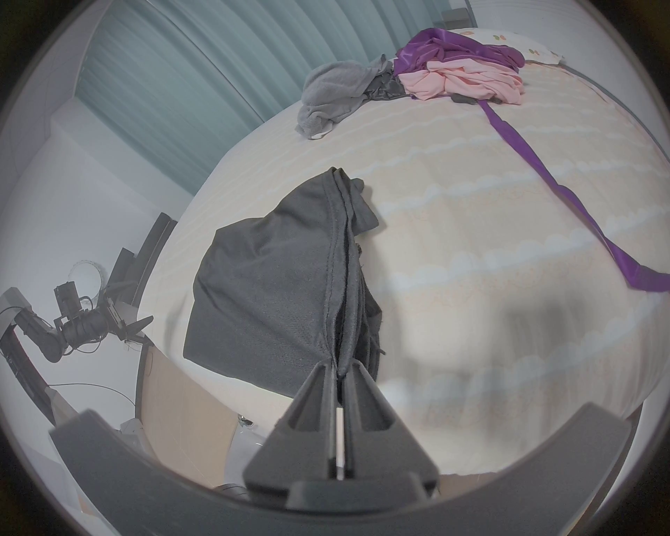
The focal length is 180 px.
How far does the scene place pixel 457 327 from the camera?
0.322ft

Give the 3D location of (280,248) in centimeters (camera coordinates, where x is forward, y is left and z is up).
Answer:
(18.3, 5.6, 2.0)

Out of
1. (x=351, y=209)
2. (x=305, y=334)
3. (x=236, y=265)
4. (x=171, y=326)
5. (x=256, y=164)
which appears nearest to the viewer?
(x=305, y=334)

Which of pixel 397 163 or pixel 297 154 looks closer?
pixel 397 163

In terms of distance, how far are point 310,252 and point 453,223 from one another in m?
0.12

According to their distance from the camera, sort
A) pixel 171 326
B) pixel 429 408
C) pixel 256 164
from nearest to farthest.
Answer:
pixel 429 408, pixel 171 326, pixel 256 164

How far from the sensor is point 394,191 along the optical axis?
0.17 m

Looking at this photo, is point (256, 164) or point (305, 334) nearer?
point (305, 334)

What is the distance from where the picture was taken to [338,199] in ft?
0.53

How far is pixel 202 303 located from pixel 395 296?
25.4 cm

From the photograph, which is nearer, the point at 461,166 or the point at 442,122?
the point at 461,166

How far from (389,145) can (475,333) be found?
24.1 cm

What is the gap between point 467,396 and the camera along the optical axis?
7.8 cm

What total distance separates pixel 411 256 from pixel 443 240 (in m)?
0.03

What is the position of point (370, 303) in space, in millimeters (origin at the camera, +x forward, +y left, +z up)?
(129, -26, -25)

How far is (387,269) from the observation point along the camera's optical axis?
0.462ft

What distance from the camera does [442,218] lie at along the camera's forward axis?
0.14 m

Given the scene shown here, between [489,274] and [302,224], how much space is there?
17.1 centimetres

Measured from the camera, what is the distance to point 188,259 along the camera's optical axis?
1.344 feet

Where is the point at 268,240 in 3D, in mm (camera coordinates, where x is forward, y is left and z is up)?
(204, 78, 33)

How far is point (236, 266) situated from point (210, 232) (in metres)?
0.28

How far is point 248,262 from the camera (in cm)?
20.2

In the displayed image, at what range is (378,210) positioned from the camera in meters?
0.17
